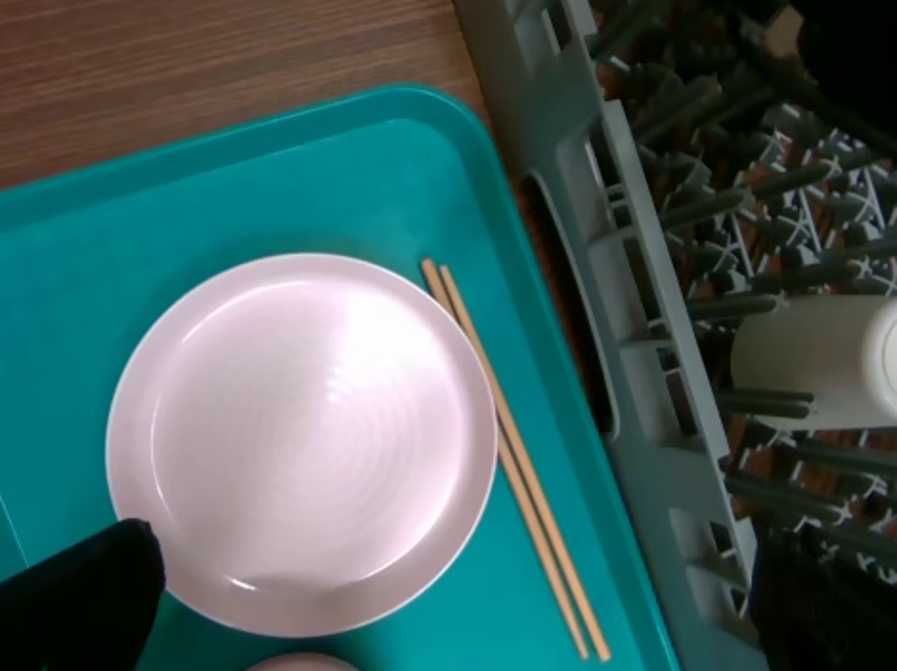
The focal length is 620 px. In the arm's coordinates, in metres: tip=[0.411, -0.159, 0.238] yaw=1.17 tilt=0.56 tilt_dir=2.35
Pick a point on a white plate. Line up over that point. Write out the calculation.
White plate: at (301, 450)
Going straight down, the gripper lands at: (350, 425)
Gap right in the picture ≈ -0.025 m
Gap up in the picture ≈ -0.013 m
Picture right, in the arm's axes = (cos(yaw), sin(yaw)) = (cos(1.17), sin(1.17)) = (0.390, 0.921)
Picture up, in the arm's axes = (-sin(yaw), cos(yaw)) = (-0.921, 0.390)
Move = gap right × picture right + gap up × picture up = -0.025 × (0.390, 0.921) + (-0.013) × (-0.921, 0.390) = (0.002, -0.028) m
Goal = tip + move = (0.411, -0.159) + (0.002, -0.028) = (0.413, -0.187) m
Distance to move = √(0.002² + (-0.028)²) = 0.028 m
Lined up already (within 0.02 m)? 0.028 ≥ 0.02, so no
